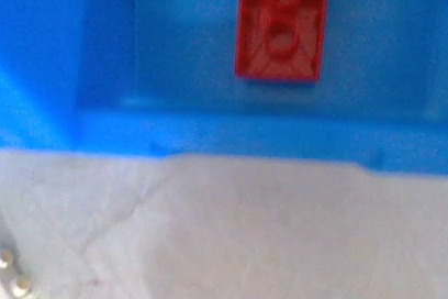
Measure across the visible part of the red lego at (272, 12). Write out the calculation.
True size ≈ 3.2 cm
Opposite edges: (240, 10), (325, 16)
Apparent size = √((325 − 240)² + (16 − 10)²) = 85 px
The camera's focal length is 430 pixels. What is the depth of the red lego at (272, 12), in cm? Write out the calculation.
Depth = focal length × true size ÷ apparent size = 430 × 3.2 ÷ 85 = 16.2 cm
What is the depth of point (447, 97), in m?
0.158
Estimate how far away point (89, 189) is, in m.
0.212
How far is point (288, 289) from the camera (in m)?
0.206
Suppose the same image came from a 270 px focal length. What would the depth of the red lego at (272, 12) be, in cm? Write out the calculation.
Depth = focal length × true size ÷ apparent size = 270 × 3.2 ÷ 85 = 10.2 cm
